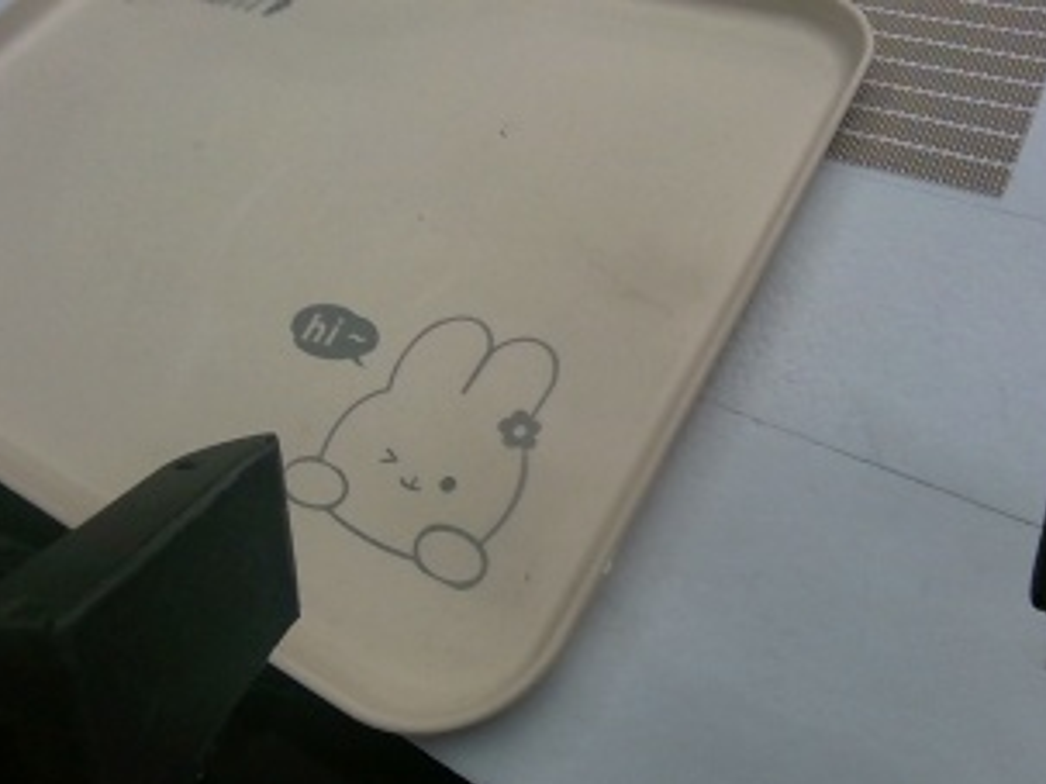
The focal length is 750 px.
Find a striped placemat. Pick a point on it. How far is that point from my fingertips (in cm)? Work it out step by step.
Where the fingertips would meet: at (651, 471), depth ≈ 11.2 cm
Striped placemat: at (937, 122), depth ≈ 23.5 cm
Ahead = object depth - fingertip depth = 23.5 - 11.2 = 12.3 cm
Right of the fingertips ≈ 10.1 cm
Down from the fingertips ≈ -10.1 cm
Straight-line distance = √(ahead² + right² + down²) = √(12.3² + 10.1² + (-10.1)²) = 18.8 cm
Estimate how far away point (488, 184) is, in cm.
25.0
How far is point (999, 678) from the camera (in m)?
0.157
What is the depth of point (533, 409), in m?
0.205
